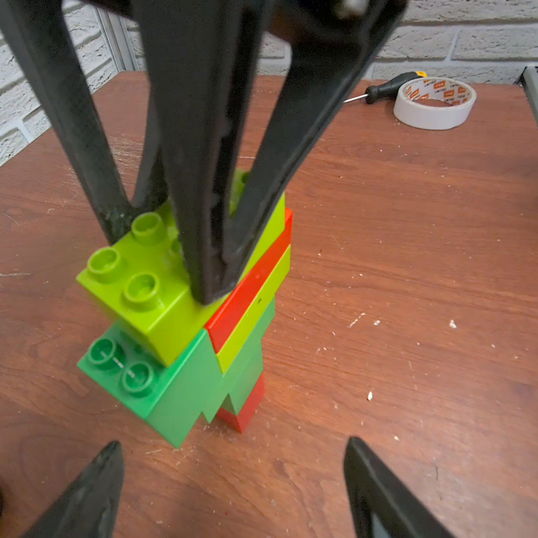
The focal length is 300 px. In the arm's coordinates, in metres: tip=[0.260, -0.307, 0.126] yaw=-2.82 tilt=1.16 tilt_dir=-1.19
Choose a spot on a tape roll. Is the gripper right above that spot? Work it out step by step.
Tape roll: at (424, 116)
Spot straight below the gripper: (264, 494)
Error right in the image ≈ 0.225 m
Error up in the image ≈ 0.365 m
Image right, in the arm's axes = (cos(yaw), sin(yaw)) = (cos(-2.82), sin(-2.82)) = (-0.949, -0.316)
Image up, in the arm's axes = (-sin(yaw), cos(yaw)) = (0.316, -0.949)
Move = error right · image right + error up · image up = 0.225 · (-0.949, -0.316) + 0.365 · (0.316, -0.949) = (-0.098, -0.417) m
Goal = tip + move = (0.260, -0.307) + (-0.098, -0.417) = (0.162, -0.724) m
Distance to move = √((-0.098)² + (-0.417)²) = 0.428 m
Lined up (within 0.02 m)? 0.428 ≥ 0.02, so no
